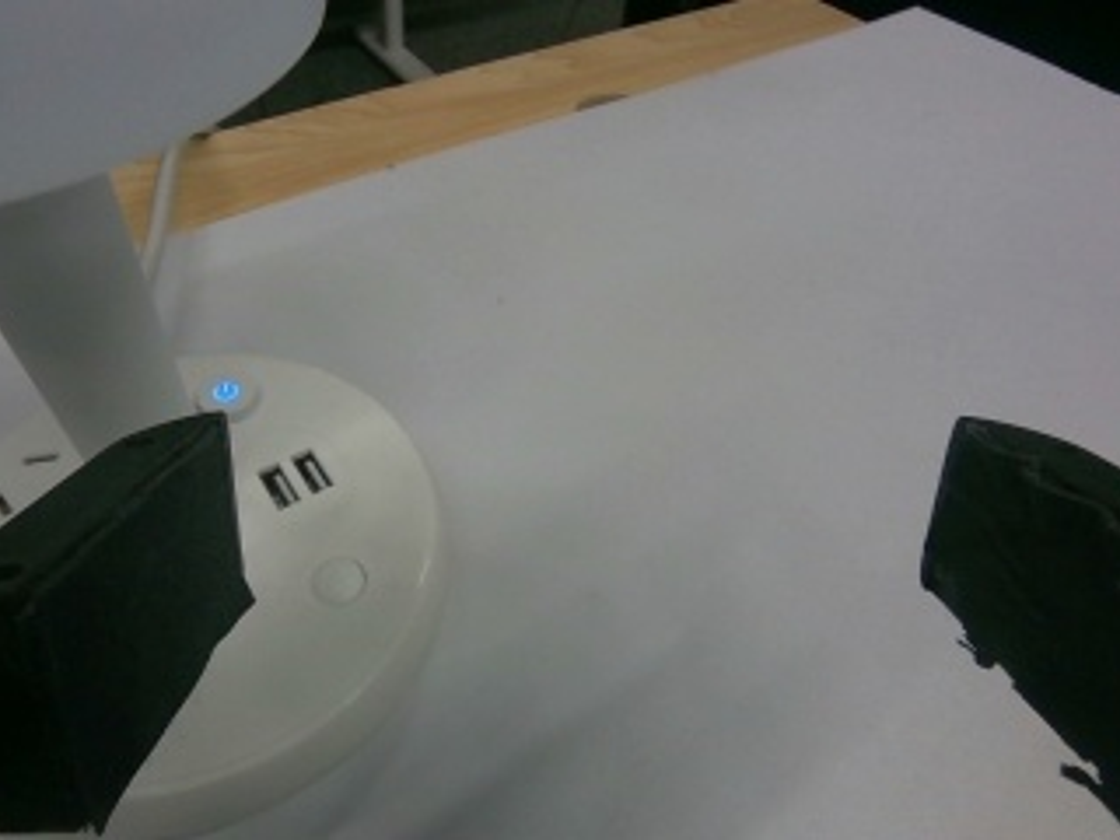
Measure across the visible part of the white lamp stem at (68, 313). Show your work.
True size ≈ 2.2 cm
Edge pixels: (7, 342), (141, 280)
Size in pixels = √((141 - 7)² + (342 - 280)²) = 148 px
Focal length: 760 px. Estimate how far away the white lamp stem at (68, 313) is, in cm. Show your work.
Distance = focal length · true size / size in pixels = 760 · 2.2 / 148 = 11.3 cm
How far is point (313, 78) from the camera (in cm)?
155.9
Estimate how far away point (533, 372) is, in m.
0.26
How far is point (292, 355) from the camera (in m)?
0.25
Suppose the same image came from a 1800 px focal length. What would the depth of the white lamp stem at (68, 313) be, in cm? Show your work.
Distance = focal length · true size / size in pixels = 1800 · 2.2 / 148 = 26.8 cm
